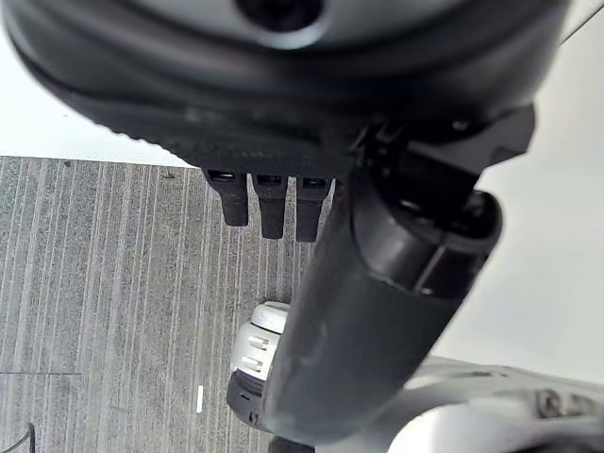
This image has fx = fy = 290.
[INFO] which nearer the spot at pixel 61,367 vs the spot at pixel 381,260: spot at pixel 381,260
[INFO] est. distance the spot at pixel 532,38 to the spot at pixel 300,339 (centimeters): 7.2
[INFO] the spot at pixel 300,339 camera range (centimeters): 6.8
